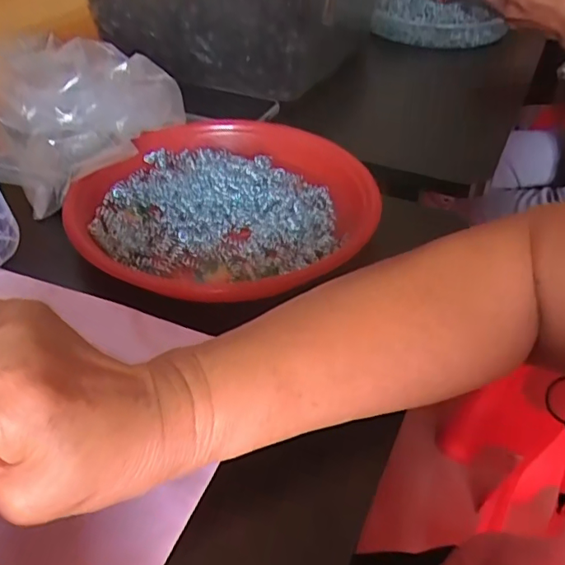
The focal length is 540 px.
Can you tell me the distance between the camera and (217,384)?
0.763ft

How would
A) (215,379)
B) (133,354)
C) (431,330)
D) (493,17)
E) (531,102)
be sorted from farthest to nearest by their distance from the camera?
(531,102) > (493,17) > (133,354) > (431,330) > (215,379)

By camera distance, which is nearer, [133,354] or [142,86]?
[133,354]

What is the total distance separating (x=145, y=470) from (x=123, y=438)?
2.0cm

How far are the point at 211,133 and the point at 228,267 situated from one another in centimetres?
17.9

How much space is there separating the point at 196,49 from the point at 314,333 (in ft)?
1.442

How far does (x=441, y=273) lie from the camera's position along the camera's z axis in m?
0.278

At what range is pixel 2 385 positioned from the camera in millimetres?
168

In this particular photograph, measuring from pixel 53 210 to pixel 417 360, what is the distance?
312mm

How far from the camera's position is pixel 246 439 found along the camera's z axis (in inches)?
9.35

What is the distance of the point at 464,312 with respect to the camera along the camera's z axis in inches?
10.74

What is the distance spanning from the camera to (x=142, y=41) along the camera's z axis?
23.36 inches

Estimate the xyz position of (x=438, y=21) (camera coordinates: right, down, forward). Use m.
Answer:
(0.210, -0.351, 0.751)

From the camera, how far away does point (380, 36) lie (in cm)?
78.2

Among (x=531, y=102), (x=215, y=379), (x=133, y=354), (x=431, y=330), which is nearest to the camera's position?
(x=215, y=379)

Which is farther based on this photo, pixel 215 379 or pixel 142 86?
pixel 142 86

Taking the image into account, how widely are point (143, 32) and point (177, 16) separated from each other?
43 millimetres

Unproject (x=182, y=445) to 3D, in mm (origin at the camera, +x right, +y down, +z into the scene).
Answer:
(-41, 67, 220)

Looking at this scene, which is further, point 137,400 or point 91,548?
point 91,548

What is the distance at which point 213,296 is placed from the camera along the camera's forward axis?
359 millimetres

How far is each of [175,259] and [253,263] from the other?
0.185 feet

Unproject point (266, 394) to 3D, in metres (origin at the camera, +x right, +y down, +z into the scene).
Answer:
(-0.007, 0.050, 0.240)

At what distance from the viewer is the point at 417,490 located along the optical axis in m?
1.058
